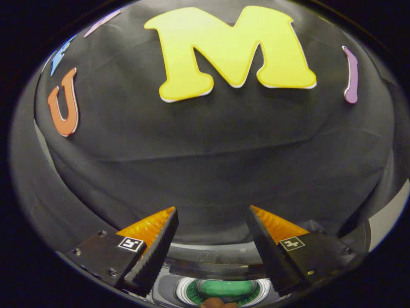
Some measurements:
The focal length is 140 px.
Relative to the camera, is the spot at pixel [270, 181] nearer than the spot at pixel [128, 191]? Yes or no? yes
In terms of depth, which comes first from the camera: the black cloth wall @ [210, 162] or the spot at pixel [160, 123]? The spot at pixel [160, 123] is the nearer one.
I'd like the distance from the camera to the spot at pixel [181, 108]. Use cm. 30.5 cm from the camera.
